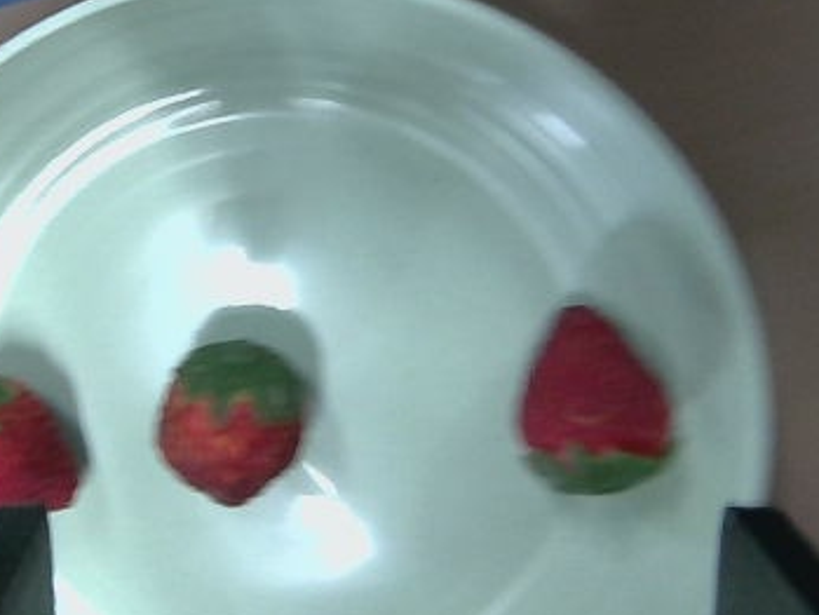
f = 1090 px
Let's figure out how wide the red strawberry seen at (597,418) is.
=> Around 1.2 inches, I'd say.
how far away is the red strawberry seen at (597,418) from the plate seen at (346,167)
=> Around 3.1 inches.
